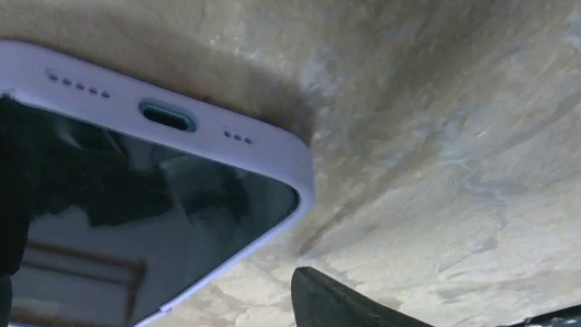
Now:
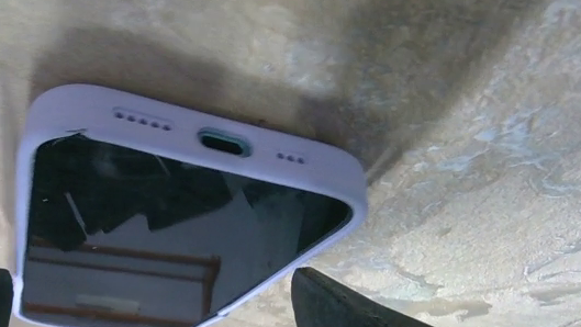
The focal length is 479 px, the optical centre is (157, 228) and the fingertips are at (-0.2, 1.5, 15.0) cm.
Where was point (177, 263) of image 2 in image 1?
[102, 263]
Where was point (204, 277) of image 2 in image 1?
[129, 279]
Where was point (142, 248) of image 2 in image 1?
[69, 245]
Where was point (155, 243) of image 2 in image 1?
[82, 240]
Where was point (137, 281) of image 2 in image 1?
[61, 281]
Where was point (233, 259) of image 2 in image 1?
[161, 261]
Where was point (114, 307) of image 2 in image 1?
[34, 307]
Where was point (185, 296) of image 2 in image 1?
[108, 299]
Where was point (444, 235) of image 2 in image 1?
[370, 231]
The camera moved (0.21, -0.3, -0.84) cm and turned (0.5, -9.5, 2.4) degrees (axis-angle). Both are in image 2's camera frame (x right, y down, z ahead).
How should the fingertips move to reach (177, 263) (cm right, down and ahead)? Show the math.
Same point in image 1: (102, 263)
Lens distortion: small
Corrected for the turn = (102, 263) rotated by (-0.5, 9.5, -2.4) degrees = (183, 268)
Shift in x = 183 - 177 = 6 px, too small to triangulate
Depth by eye ~ 14.6 cm
Right of the camera = (x - centre x) * depth / focal length = (177 - 157) * 14.6 / 479 = 0.6 cm
Down from the camera = (y - centre y) * depth / focal length = (263 - 228) * 14.6 / 479 = 1.1 cm
Offset = (right, down, depth) - fingertips = (0.6, 1.1, 14.6) - (-0.2, 1.5, 15.0) = (0.8, -0.4, -0.4) cm
Between the fingers? yes
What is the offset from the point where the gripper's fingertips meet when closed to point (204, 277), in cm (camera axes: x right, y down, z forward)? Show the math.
Same point in image 1: (129, 279)
Lens distortion: small
Corrected for the turn = (129, 279) rotated by (-0.5, 9.5, -2.4) degrees = (211, 283)
Shift in x = 211 - 204 = 7 px, too small to triangulate
Depth by eye ~ 15.3 cm
Right of the camera = (x - centre x) * depth / focal length = (204 - 157) * 15.3 / 479 = 1.5 cm
Down from the camera = (y - centre y) * depth / focal length = (277 - 228) * 15.3 / 479 = 1.6 cm
Offset = (right, down, depth) - fingertips = (1.5, 1.6, 15.3) - (-0.2, 1.5, 15.0) = (1.7, 0.1, 0.3) cm
Between the fingers? yes
